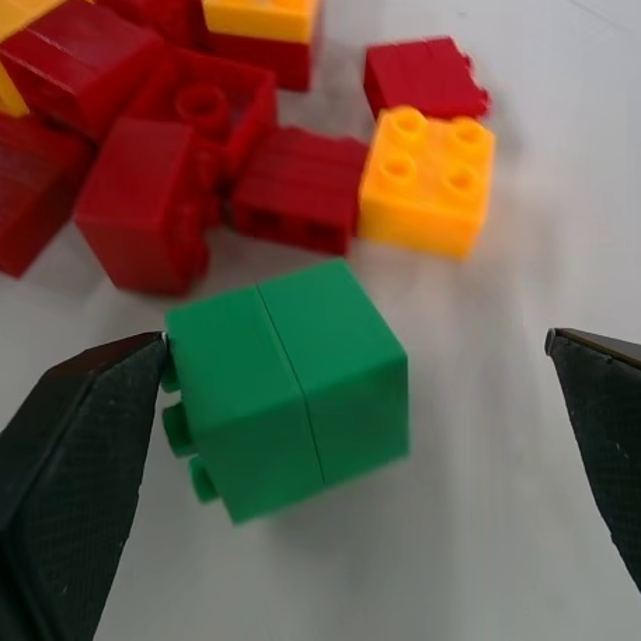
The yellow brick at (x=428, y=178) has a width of 3.3 cm.
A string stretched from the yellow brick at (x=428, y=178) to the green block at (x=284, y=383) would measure 7.5 cm.
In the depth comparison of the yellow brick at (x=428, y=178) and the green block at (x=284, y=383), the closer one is the green block.
